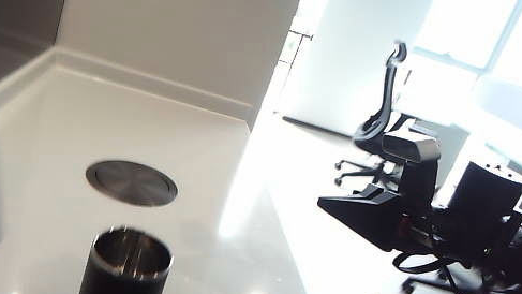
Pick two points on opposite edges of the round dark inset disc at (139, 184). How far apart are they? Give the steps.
Actual size ≈ 16.5 cm
Edges: (86, 171), (176, 194)
Size in pixels = √((176 - 86)² + (194 - 171)²) = 93 px
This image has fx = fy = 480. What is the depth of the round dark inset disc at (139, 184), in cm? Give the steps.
Depth = focal length · actual size / size in pixels = 480 · 16.5 / 93 = 85.2 cm
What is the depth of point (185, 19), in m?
1.345
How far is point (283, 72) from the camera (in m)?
4.159
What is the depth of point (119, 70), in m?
1.370
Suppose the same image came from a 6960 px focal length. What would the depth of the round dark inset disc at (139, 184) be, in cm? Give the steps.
Depth = focal length · actual size / size in pixels = 6960 · 16.5 / 93 = 1234.8 cm
